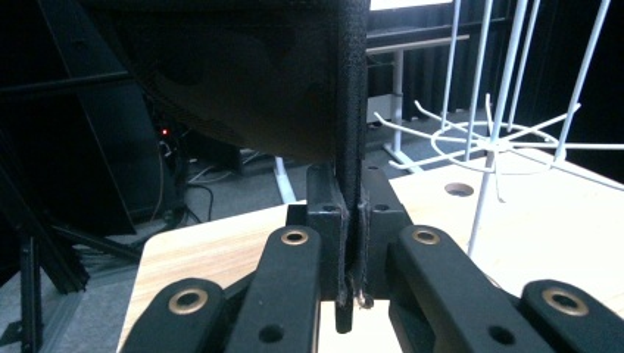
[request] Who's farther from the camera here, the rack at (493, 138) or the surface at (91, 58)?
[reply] The surface at (91, 58)
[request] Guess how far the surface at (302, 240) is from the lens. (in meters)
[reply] 0.074 m
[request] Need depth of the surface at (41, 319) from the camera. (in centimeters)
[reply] 109.2 cm
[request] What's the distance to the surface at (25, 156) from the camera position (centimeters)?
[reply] 112.7 cm
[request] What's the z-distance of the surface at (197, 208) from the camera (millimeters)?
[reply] 1613 mm
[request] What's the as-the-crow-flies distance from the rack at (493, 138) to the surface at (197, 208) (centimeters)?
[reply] 154.2 cm
